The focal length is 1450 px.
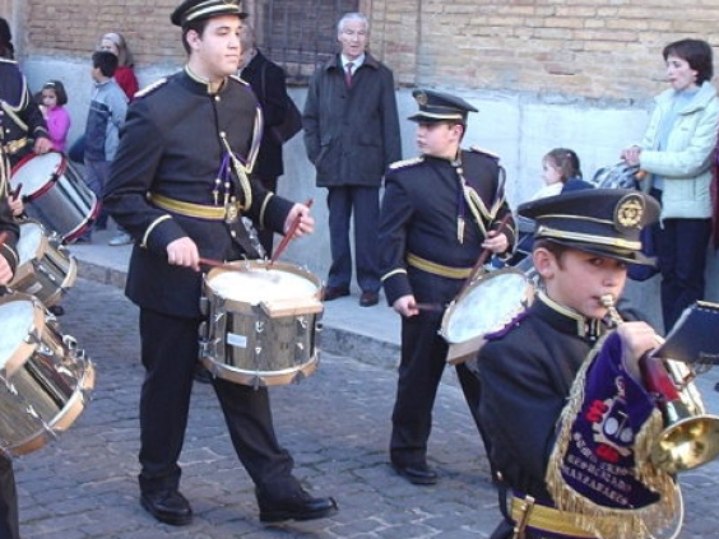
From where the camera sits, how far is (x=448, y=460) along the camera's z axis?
6877 millimetres

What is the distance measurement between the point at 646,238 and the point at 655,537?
5.20 m

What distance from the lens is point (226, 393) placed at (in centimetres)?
574

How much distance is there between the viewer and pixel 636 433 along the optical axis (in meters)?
3.11

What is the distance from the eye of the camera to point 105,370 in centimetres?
843

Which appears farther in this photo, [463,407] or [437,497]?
[463,407]

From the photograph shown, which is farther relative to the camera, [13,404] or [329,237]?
[329,237]

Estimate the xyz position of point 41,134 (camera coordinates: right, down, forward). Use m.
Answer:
(-2.31, -0.98, 10.39)

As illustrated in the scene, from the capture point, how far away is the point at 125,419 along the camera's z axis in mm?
7380

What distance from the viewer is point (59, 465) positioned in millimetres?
6532

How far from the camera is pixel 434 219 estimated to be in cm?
647

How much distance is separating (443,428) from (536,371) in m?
4.12

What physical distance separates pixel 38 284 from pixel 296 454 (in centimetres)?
168

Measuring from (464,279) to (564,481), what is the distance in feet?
10.7

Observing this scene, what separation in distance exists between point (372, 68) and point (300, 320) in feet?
15.3

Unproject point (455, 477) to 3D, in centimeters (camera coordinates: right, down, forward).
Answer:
(43, 93, 662)

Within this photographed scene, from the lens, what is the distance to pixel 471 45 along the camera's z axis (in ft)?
33.0

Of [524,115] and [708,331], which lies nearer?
[708,331]

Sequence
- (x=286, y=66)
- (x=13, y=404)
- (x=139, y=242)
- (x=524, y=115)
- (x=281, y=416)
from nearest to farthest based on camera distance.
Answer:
(x=13, y=404) < (x=139, y=242) < (x=281, y=416) < (x=524, y=115) < (x=286, y=66)

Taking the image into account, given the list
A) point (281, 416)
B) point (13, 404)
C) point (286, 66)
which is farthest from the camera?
point (286, 66)

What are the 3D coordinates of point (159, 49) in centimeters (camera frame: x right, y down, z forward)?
(-179, -198, 1288)

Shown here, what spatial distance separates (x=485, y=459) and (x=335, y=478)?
80 cm

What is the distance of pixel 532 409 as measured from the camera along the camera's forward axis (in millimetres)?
3345
